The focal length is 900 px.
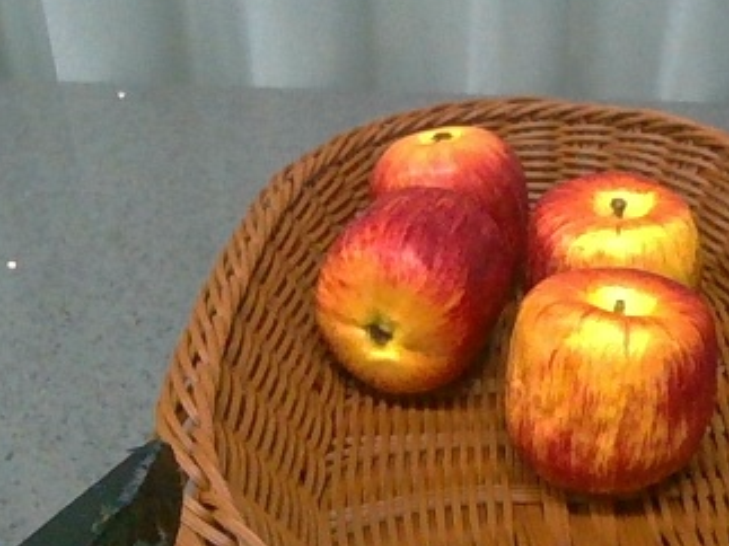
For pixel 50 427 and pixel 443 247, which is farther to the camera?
pixel 50 427

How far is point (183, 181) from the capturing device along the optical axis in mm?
533

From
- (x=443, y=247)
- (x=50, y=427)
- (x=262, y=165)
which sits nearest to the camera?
(x=443, y=247)

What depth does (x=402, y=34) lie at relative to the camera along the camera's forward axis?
68.1 centimetres

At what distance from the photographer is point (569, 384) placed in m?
0.254

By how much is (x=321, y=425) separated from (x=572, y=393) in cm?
9.5

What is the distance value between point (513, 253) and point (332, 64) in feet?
1.247

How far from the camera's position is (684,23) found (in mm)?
612

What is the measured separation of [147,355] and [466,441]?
14.5 cm

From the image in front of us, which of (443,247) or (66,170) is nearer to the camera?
(443,247)

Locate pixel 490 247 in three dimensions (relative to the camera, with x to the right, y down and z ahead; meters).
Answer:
(0.045, -0.009, 0.319)

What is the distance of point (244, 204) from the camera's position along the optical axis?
503 millimetres

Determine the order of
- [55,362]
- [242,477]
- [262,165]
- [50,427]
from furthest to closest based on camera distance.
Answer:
[262,165] > [55,362] > [50,427] > [242,477]

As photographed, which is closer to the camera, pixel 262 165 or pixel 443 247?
pixel 443 247

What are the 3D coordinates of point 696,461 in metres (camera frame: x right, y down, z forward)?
(0.112, 0.064, 0.295)

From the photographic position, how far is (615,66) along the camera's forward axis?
2.177ft

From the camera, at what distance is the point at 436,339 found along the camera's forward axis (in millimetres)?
307

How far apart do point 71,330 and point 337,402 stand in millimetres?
142

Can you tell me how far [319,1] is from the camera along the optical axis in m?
0.657

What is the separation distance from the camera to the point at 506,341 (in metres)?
0.351

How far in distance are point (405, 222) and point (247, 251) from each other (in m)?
0.058

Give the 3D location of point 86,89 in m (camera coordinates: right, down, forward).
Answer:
(-0.201, -0.135, 0.682)
